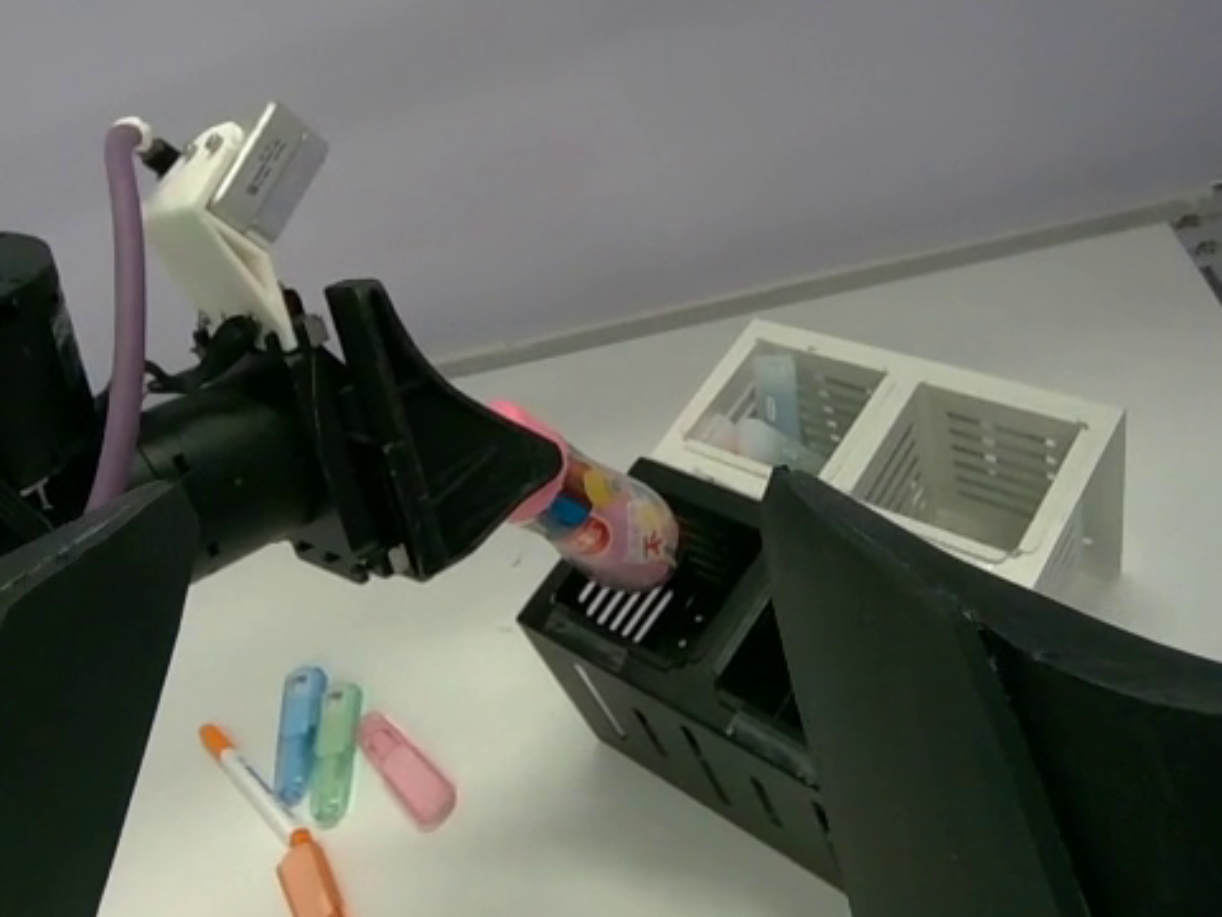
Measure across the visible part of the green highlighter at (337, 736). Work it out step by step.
Physical size ≈ 8.4 cm
Endpoints: (326, 827), (344, 683)
Apparent size = √((344 - 326)² + (827 - 683)²) = 145 px
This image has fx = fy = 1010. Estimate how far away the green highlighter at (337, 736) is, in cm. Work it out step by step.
Depth = focal length · physical size / apparent size = 1010 · 8.4 / 145 = 58.5 cm
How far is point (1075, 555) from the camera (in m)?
0.482
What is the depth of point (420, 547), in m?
0.324
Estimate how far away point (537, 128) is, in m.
0.708
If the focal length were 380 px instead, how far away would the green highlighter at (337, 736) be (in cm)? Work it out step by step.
Depth = focal length · physical size / apparent size = 380 · 8.4 / 145 = 22.0 cm
